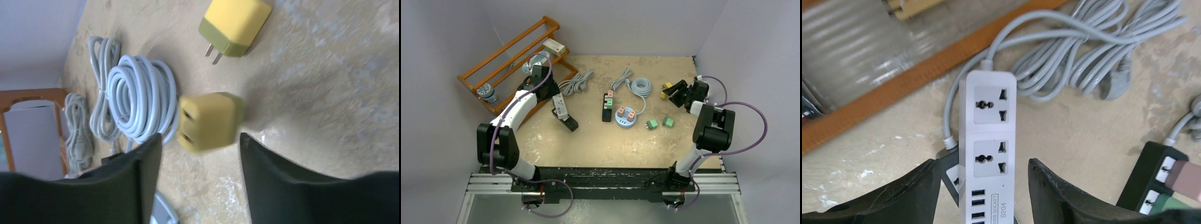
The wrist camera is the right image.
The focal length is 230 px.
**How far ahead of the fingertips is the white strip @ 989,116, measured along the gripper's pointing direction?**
2.6 inches.

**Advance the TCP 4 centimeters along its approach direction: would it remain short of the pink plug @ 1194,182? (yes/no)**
Yes.

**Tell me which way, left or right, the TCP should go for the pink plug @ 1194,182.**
Right.

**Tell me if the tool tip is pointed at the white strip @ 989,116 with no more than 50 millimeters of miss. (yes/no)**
Yes.

